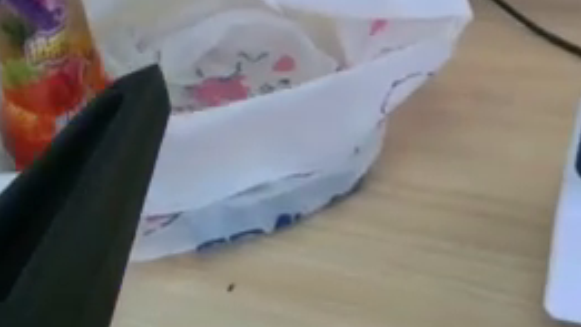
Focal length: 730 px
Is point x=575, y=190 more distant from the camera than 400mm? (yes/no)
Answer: no
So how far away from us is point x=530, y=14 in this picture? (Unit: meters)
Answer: 0.506
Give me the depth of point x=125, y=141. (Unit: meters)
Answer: 0.108
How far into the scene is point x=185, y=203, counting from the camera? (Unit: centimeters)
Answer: 32.2
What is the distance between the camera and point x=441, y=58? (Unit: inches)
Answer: 14.5
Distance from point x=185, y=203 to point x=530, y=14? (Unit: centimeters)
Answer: 31.2
